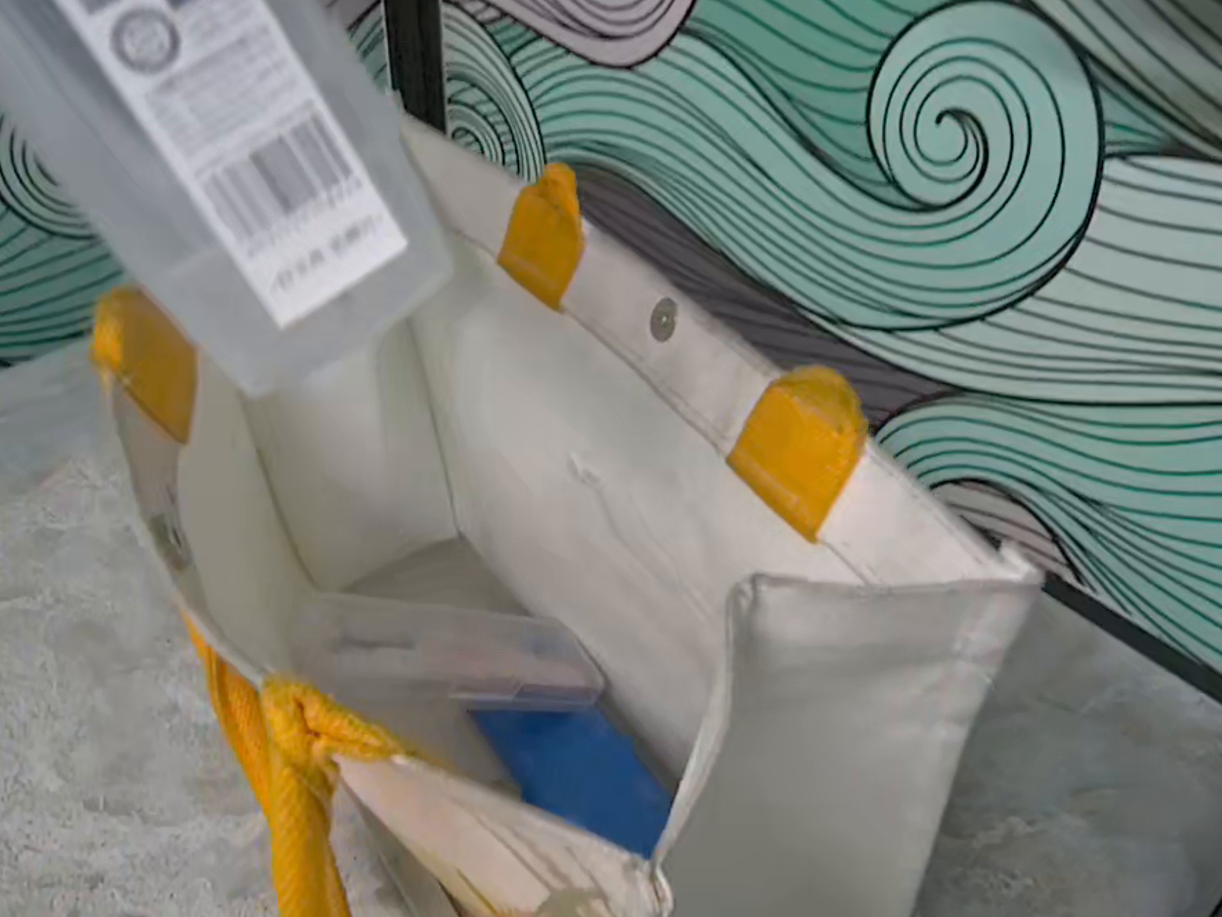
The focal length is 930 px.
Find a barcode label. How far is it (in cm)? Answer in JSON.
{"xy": [267, 187], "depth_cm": 14.2}
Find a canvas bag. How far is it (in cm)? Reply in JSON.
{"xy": [562, 457], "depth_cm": 34.5}
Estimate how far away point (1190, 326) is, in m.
0.468
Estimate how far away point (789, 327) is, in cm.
62.6
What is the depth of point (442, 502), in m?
0.482
